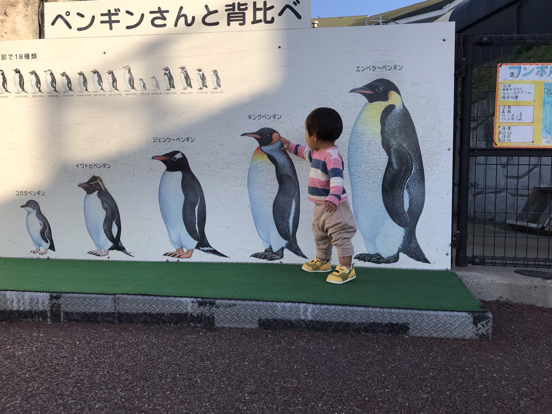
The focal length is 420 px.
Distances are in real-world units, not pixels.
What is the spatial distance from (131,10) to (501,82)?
3473 millimetres

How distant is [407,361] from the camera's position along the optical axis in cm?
247

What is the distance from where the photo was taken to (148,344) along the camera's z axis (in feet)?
8.92

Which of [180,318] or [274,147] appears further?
[274,147]

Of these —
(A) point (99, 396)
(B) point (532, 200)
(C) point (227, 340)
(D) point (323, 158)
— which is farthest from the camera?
(B) point (532, 200)

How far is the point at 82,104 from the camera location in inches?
163

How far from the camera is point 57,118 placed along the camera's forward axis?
4.19m

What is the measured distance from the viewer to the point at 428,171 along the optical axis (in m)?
3.74

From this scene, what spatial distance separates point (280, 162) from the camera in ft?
12.9

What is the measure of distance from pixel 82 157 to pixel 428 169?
334 centimetres

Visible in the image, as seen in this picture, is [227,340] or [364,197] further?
[364,197]

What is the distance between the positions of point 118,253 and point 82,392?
2161 millimetres

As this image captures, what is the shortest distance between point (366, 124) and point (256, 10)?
4.84 feet

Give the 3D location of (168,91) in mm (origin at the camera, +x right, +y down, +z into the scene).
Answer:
(-1034, -1116, 4026)

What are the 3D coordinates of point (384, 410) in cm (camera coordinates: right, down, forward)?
(52, 98, 200)

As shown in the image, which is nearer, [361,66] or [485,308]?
[485,308]

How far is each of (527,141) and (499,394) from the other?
2.36 metres

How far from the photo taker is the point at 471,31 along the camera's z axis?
9008 mm

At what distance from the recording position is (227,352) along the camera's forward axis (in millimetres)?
2594

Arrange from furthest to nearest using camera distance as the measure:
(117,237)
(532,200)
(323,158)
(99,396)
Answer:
(532,200) → (117,237) → (323,158) → (99,396)

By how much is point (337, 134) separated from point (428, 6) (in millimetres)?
19633

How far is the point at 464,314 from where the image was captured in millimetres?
2732

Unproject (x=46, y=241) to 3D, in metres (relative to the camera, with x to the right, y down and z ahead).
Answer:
(-2.35, 0.36, 4.28)
